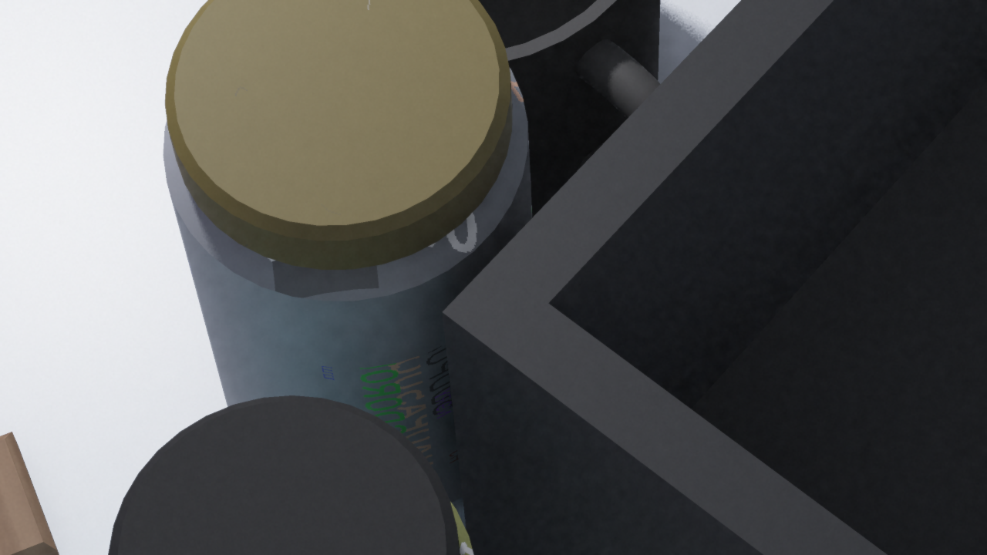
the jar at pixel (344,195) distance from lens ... 518 millimetres
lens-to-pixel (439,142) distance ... 522 millimetres
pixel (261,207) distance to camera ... 517 millimetres
